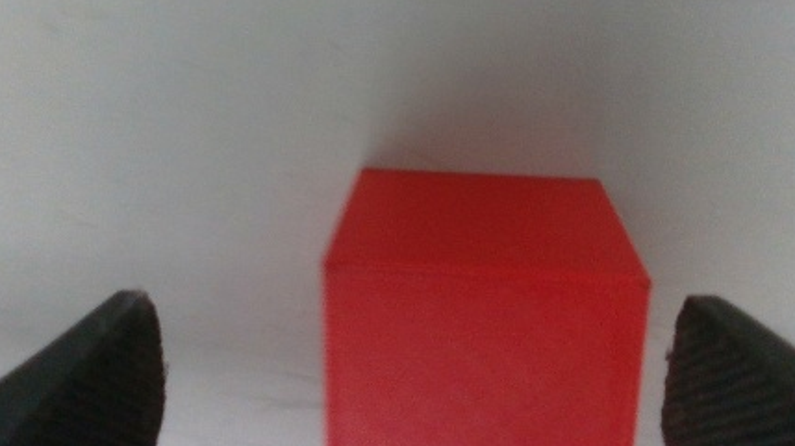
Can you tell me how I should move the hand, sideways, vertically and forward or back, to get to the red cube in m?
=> right 0.013 meters, up 0.004 meters, forward 0.016 meters
